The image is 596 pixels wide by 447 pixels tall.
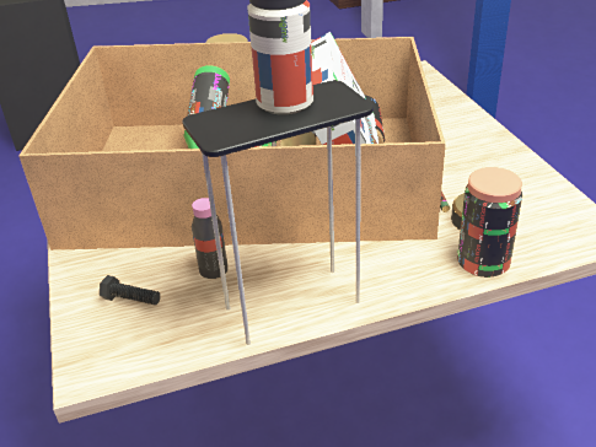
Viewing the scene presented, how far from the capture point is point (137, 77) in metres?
1.33

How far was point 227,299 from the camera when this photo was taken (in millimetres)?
939

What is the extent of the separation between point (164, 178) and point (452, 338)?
107.1 cm

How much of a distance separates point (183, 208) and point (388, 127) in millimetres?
499

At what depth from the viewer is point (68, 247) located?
1077 mm

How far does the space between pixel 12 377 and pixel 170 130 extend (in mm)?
850

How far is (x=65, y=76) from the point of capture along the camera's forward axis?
2.62 meters

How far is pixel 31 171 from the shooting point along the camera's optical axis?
0.99 metres

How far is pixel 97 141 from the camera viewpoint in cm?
129.7

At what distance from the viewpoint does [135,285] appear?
100.3 cm

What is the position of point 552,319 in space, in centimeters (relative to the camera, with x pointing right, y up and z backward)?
(69.1, -26.2, -183.6)

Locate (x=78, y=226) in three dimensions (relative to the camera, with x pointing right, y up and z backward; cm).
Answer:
(-33.3, -0.5, -105.3)

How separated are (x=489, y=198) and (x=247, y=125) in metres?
0.35

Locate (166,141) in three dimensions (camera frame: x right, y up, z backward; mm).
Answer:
(-254, 158, -1337)

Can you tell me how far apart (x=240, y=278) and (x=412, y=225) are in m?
0.33

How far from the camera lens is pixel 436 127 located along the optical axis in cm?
99.3

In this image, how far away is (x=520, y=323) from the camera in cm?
183.1

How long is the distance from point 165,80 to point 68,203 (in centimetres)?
40.2
